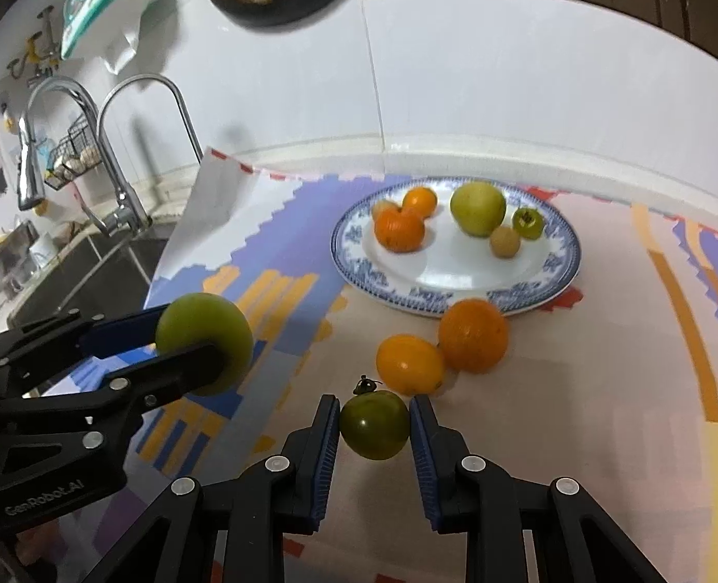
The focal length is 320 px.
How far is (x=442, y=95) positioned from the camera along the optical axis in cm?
30.2

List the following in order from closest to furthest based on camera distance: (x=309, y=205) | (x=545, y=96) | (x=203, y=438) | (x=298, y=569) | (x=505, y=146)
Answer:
(x=298, y=569)
(x=203, y=438)
(x=545, y=96)
(x=505, y=146)
(x=309, y=205)

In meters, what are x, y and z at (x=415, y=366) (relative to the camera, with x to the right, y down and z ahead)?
(0.028, 0.037, 0.153)

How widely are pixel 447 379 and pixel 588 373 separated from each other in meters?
0.090

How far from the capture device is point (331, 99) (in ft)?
1.149

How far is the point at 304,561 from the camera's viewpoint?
0.349 ft

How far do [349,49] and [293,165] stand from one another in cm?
18.2

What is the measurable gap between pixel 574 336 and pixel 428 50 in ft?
1.035

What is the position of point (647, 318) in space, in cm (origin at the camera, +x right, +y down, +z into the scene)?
(21.9, 1.5, 16.8)

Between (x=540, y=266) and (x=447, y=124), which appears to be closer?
(x=540, y=266)

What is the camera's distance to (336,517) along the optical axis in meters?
0.123

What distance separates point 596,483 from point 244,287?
0.967ft

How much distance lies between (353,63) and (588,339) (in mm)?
367

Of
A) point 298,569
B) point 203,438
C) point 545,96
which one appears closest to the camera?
point 298,569

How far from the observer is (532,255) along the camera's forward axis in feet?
0.765

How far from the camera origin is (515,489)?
0.058 m

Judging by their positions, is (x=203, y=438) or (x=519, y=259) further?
(x=519, y=259)

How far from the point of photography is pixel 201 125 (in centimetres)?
43.5

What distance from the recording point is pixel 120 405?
0.075 meters

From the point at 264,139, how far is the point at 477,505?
487 millimetres

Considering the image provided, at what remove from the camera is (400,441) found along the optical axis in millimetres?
108

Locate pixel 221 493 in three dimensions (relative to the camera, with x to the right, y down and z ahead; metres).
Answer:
(-0.036, 0.051, 0.065)

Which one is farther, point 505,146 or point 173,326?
point 505,146
